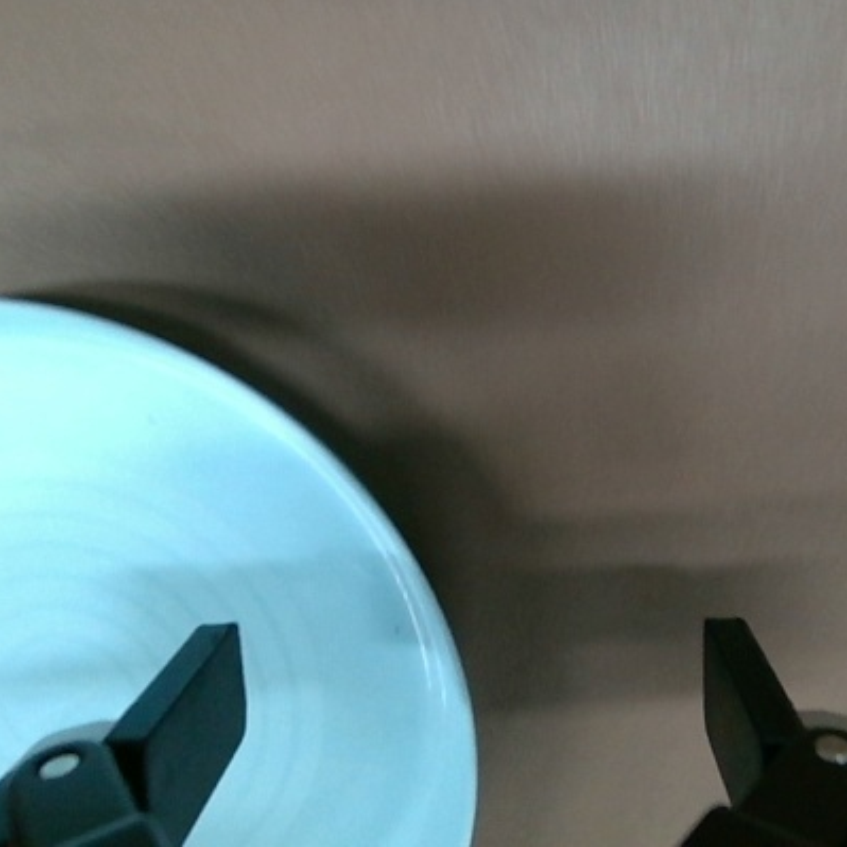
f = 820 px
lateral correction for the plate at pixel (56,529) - Left 0.090 m
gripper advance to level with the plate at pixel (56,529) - 0.015 m
